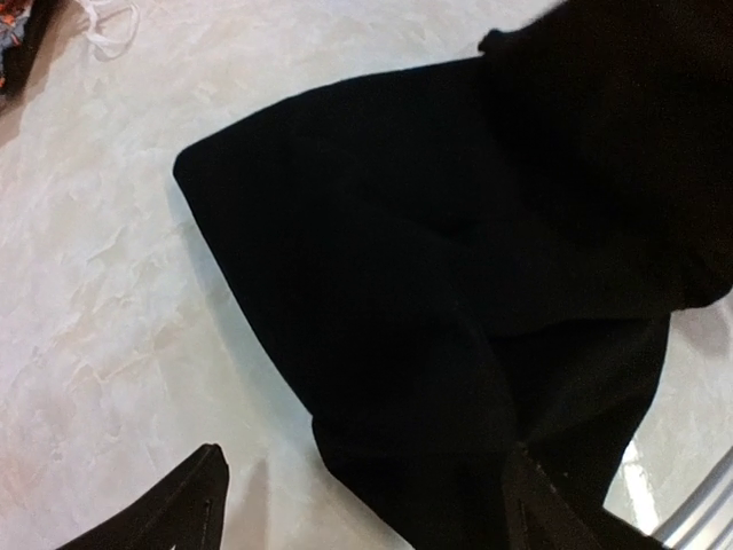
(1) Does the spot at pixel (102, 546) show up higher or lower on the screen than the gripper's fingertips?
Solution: Lower.
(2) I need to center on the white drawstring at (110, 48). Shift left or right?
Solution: Left.
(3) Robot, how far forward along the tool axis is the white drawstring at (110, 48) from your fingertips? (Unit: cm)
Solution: 19.9cm.
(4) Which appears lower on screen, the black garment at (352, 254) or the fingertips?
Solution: The fingertips.
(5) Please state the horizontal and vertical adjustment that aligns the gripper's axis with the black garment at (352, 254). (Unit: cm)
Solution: Left: 0.5cm and up: 3.4cm.
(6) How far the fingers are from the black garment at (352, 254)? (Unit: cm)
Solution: 7.3cm.
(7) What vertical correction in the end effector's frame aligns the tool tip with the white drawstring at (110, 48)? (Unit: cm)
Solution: Up: 14.4cm.
